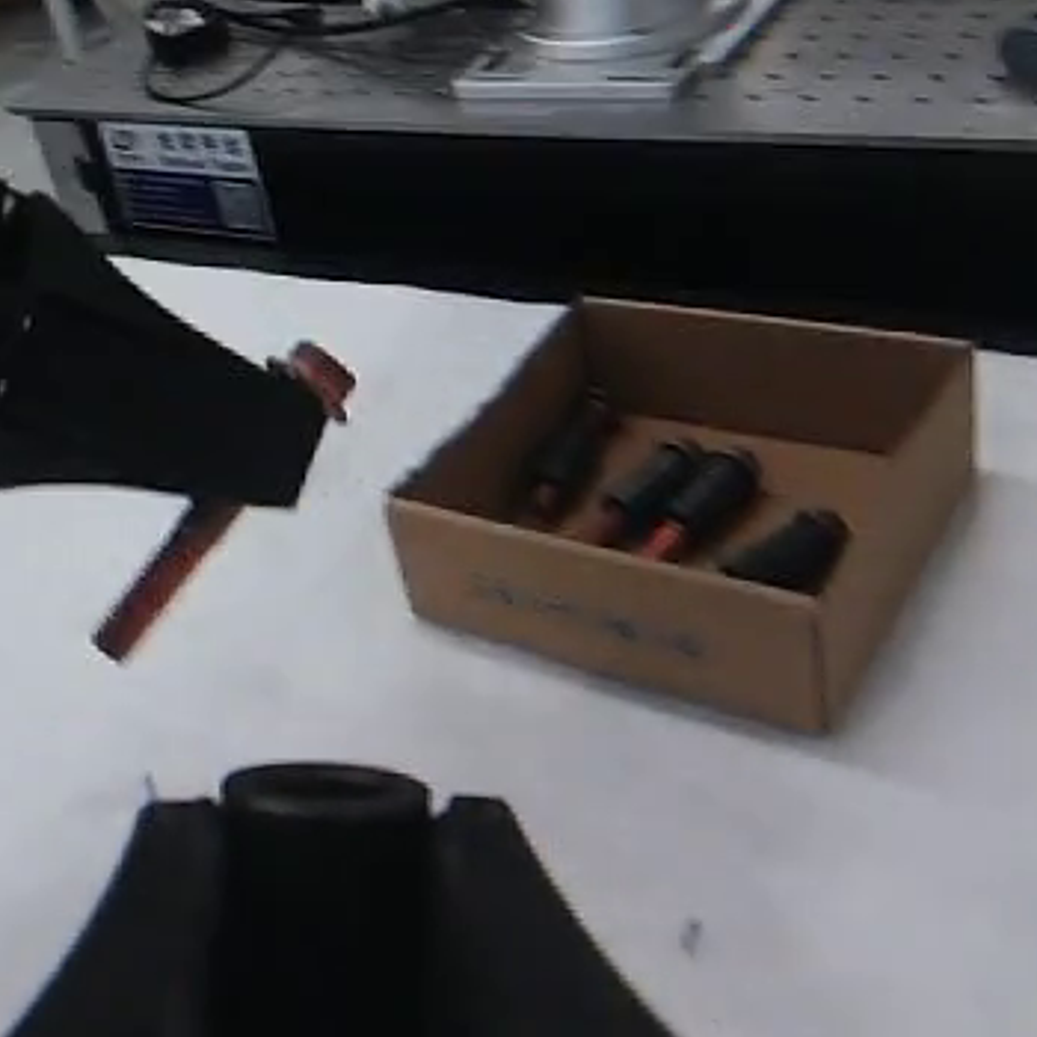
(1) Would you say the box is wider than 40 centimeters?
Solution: No
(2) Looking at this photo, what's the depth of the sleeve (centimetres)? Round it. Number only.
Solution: 10
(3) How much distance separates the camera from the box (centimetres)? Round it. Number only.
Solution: 45
